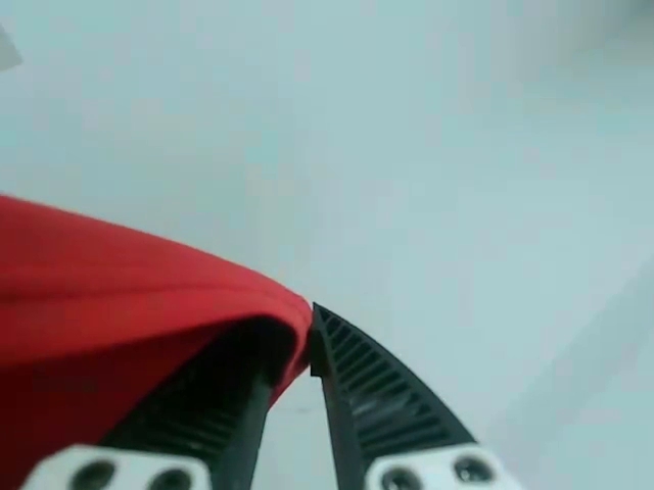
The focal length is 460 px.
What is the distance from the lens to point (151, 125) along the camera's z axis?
0.407 metres

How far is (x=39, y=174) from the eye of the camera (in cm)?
39.3

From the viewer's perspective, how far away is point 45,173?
394 mm
